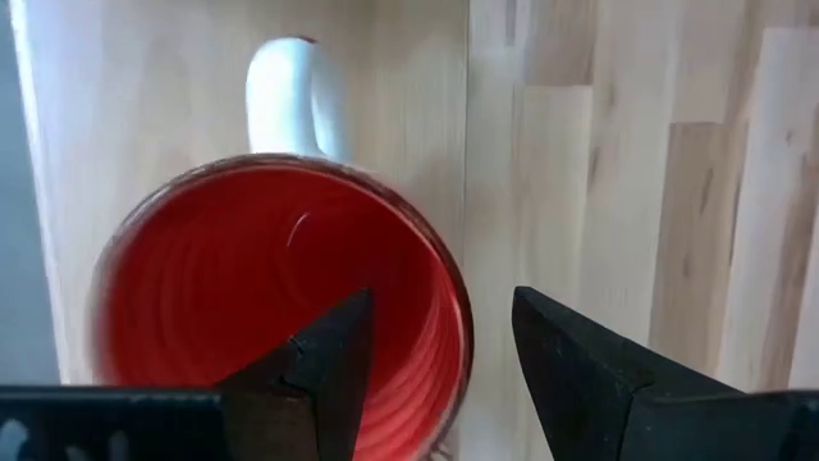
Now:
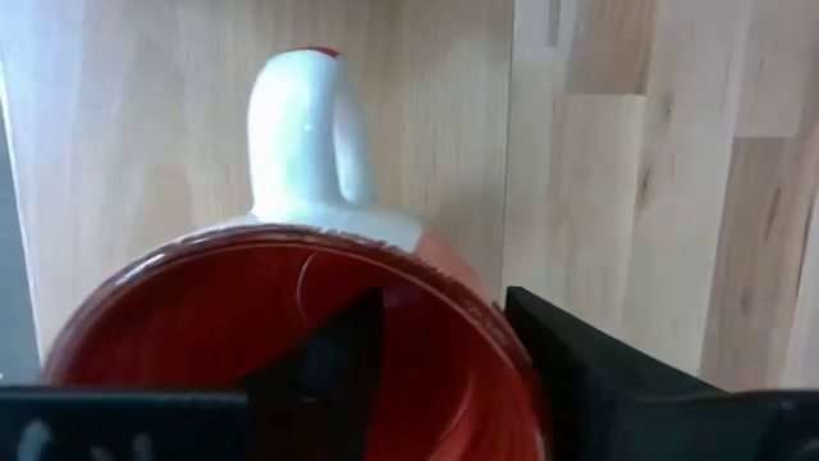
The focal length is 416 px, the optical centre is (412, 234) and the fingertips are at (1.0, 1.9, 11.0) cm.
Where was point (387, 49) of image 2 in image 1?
[364, 48]
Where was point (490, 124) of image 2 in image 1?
[452, 108]
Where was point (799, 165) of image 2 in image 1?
[727, 147]
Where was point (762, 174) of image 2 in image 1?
[695, 155]
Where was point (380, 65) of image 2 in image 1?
[358, 61]
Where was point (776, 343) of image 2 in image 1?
[715, 307]
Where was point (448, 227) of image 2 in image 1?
[417, 197]
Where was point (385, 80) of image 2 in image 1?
[362, 74]
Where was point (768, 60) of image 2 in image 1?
[697, 56]
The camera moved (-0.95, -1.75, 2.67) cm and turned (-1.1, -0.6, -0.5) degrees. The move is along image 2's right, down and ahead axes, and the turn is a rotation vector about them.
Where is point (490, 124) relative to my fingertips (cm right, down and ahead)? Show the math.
Match in image 1: (452, 108)
Lens distortion: small
With the camera's turn undone = (452, 108) rotated by (1.1, 0.6, 0.5) degrees = (458, 99)
Shift in x = 458 - 490 = -32 px
Pixels from centre = 458 - 412 = 46 px
Depth = (focal length * move right - pixels from centre * move ahead) / shift = (416 * (-0.95) - 46 * 2.67) / (-32) = (-395.2 - 122.82) / (-32) = -518.02 / (-32) = 16.2 cm
Right of the camera = (x - centre x) * depth / focal length = (490 - 412) * 16.2 / 416 = 3.0 cm
Down from the camera = (y - centre y) * depth / focal length = (124 - 234) * 16.2 / 416 = -4.3 cm
Offset = (right, down, depth) - fingertips = (3.0, -4.3, 16.2) - (1.0, 1.9, 11.0) = (2.0, -6.2, 5.2) cm
Between the fingers? no
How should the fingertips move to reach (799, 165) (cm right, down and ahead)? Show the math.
Match in image 1: (727, 147)
Lens distortion: small
With the camera's turn undone = (727, 147) rotated by (1.1, 0.6, 0.5) degrees = (736, 141)
Shift in x = 736 - 799 = -63 px
Pixels from centre = 736 - 412 = 324 px
Depth = (focal length * move right - pixels from centre * move ahead) / shift = (416 * (-0.95) - 324 * 2.67) / (-63) = (-395.2 - 865.08) / (-63) = -1260.28 / (-63) = 20.0 cm
Right of the camera ≈ 18.8 cm
Down from the camera ≈ -3.3 cm
Offset = (right, down, depth) - fingertips = (18.8, -3.3, 20.0) - (1.0, 1.9, 11.0) = (17.8, -5.2, 9.0) cm
Between the fingers? no
